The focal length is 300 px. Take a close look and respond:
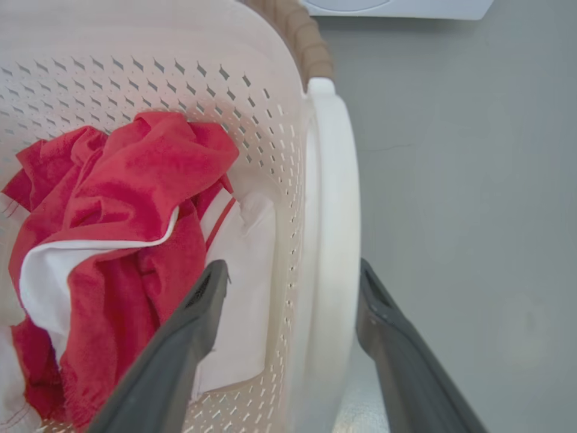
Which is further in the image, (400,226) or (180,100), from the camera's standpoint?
(400,226)

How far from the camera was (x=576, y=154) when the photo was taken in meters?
0.22

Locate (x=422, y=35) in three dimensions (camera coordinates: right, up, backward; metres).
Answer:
(0.112, 0.151, -0.246)

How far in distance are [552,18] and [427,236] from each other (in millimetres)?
215

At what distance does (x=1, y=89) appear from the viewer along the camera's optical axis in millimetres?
170

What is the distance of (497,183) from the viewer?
8.84 inches

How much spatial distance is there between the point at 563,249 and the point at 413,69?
17.6 centimetres

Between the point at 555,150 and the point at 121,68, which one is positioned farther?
the point at 555,150

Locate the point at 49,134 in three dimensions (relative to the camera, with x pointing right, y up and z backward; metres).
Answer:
(-0.168, 0.058, -0.198)

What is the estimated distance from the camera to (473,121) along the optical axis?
0.23 metres

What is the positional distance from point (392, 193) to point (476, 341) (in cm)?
11.9

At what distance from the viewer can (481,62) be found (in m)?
0.24

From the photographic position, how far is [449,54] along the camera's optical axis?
243 mm

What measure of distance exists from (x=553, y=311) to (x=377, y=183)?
0.15 metres

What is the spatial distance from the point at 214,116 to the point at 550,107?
257mm

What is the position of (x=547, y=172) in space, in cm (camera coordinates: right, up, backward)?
(19.5, 3.3, -22.2)

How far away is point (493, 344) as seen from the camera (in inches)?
8.13

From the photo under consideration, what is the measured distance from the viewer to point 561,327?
0.20 meters

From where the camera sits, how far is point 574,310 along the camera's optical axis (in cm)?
20.4

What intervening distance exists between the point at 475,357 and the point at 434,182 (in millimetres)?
128
